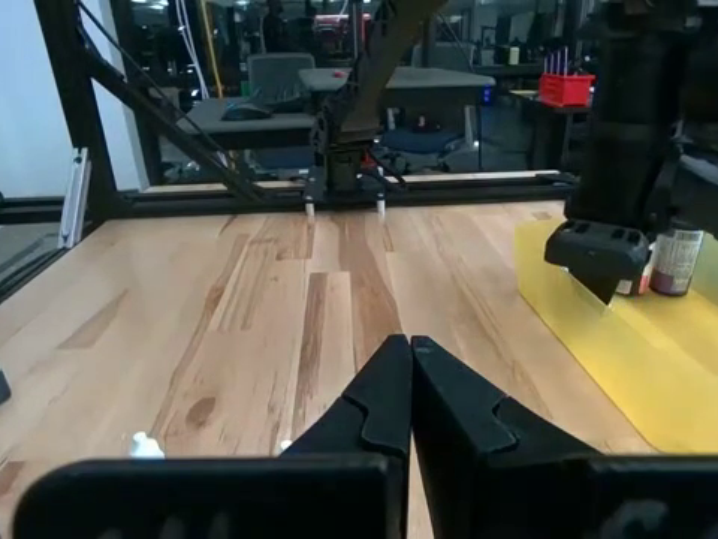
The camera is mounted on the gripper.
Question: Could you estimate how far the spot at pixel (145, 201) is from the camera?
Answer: 73.4 centimetres

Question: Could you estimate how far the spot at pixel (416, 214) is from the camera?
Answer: 69.0 centimetres

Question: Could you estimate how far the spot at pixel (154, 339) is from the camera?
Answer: 40.6 centimetres

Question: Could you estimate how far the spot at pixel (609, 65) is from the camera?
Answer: 29.3 centimetres

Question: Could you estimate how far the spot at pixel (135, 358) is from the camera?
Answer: 38.0 centimetres

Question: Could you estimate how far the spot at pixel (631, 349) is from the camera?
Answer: 30.2 centimetres

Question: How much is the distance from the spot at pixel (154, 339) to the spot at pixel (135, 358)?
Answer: 2.9 centimetres

